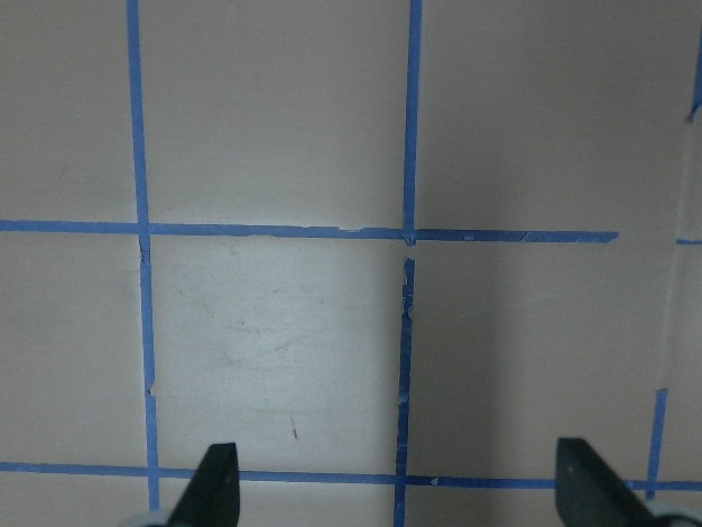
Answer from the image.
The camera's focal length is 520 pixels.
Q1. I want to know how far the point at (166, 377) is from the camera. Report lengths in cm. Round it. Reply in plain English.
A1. The distance between the lens and the point at (166, 377) is 49 cm.

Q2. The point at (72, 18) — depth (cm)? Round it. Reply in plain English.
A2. The camera is separated from the point at (72, 18) by 45 cm.

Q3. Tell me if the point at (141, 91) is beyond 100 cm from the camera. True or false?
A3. False.

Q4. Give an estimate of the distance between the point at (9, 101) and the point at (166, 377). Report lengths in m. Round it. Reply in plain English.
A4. distance from the point at (9, 101) to the point at (166, 377) is roughly 0.28 m

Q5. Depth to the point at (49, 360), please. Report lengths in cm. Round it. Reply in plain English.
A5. The range from the camera to the point at (49, 360) is 49 cm.

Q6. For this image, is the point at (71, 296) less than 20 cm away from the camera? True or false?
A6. False.

